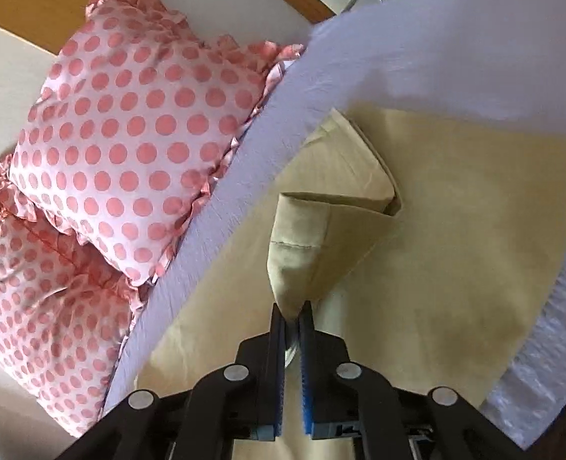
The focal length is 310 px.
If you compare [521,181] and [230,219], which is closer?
[521,181]

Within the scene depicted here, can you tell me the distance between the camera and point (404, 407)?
0.069m

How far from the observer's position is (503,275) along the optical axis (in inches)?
3.55

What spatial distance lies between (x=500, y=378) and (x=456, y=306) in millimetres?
34

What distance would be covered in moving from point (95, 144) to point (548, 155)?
1.530 ft

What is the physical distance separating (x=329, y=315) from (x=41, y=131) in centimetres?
50.2

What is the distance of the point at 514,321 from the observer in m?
0.080

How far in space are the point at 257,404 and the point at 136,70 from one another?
17.40 inches

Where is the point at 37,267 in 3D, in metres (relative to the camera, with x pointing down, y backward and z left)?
(0.072, -0.461, 0.484)

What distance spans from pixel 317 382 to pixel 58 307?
2.032 ft

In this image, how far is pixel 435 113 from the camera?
15.1cm

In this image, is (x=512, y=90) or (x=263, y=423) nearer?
(x=263, y=423)

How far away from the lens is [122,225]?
1.294 feet

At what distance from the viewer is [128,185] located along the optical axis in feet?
1.226

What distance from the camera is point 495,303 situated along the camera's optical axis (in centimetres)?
8.9

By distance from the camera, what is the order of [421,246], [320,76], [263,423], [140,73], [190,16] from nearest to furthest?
[263,423]
[421,246]
[320,76]
[140,73]
[190,16]

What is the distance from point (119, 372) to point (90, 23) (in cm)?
58.9

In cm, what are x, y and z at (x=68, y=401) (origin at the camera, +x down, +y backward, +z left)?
(35.3, -44.9, 45.1)

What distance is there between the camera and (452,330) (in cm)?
9.8

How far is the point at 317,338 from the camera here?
9.7 centimetres

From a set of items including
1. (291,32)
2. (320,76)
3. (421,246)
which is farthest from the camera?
(291,32)

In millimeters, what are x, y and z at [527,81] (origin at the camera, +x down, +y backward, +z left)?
(-76, -105, -122)

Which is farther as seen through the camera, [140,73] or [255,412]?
[140,73]
